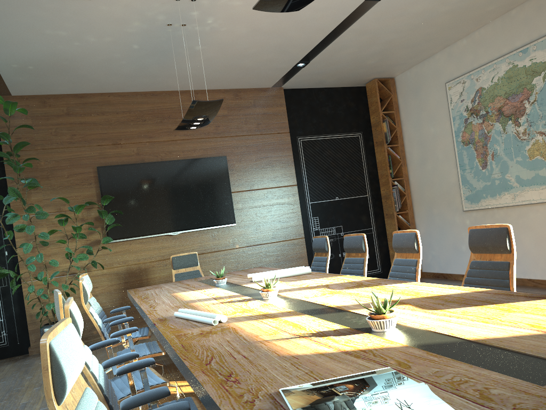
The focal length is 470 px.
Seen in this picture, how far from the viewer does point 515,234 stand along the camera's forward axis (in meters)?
6.69

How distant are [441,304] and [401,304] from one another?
224mm

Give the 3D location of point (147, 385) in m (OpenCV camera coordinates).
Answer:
(-0.72, 0.90, 2.69)

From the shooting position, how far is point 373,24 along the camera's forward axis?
6.08 metres

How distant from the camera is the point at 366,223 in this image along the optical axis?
8884 millimetres

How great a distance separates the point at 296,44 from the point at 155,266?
153 inches

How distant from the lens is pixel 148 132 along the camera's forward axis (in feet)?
24.5

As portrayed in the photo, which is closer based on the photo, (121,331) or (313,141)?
(121,331)

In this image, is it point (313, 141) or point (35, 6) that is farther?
point (313, 141)

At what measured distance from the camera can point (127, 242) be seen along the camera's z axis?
23.8 ft

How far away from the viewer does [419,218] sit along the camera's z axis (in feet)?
28.2

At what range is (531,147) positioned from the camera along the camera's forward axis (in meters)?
6.24

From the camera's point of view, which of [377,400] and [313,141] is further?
[313,141]

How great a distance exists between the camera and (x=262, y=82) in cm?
787

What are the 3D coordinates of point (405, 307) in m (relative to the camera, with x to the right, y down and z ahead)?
(0.72, 0.44, 2.55)

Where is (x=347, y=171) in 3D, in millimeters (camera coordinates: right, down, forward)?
(1386, -1038, 8800)

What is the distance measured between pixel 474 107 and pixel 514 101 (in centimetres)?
72

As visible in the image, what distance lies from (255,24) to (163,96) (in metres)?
2.52

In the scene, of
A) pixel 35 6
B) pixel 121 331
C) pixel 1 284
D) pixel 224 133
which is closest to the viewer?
pixel 121 331

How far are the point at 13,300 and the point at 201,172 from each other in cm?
334

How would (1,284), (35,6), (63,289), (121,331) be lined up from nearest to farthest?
(121,331)
(35,6)
(63,289)
(1,284)

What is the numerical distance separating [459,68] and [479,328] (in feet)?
20.8

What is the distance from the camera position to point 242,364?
1.92 meters
